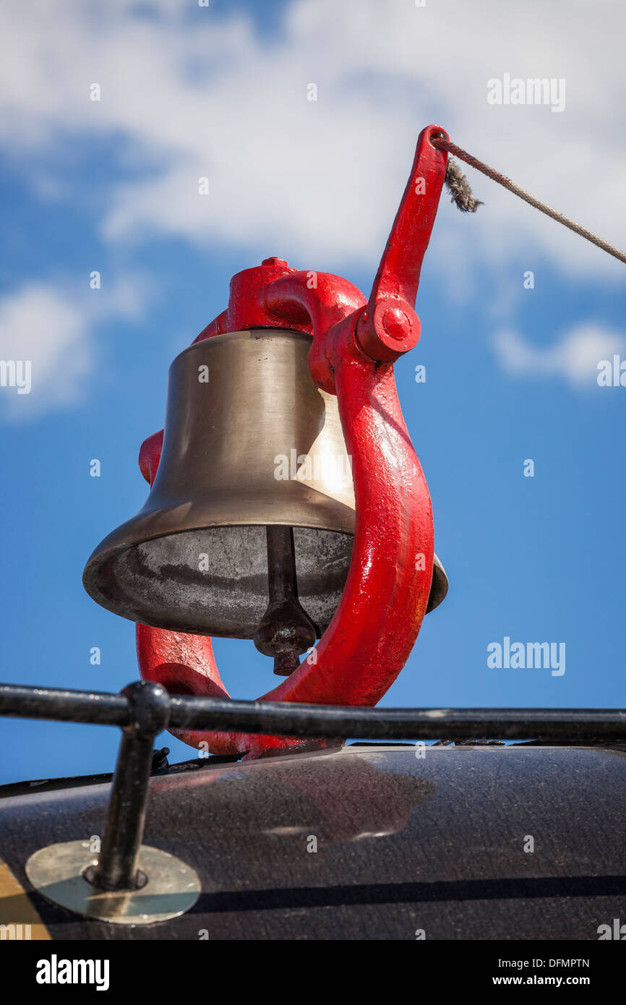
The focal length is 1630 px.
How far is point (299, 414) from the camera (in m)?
1.656
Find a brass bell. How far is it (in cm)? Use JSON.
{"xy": [240, 504], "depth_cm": 155.0}
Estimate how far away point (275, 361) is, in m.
1.678
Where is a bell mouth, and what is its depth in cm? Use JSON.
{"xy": [224, 579], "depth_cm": 184.3}
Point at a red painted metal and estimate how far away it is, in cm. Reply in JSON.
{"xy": [373, 452], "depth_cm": 149.6}
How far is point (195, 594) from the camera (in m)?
1.809
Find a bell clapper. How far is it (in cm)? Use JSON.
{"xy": [283, 606], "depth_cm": 166.4}
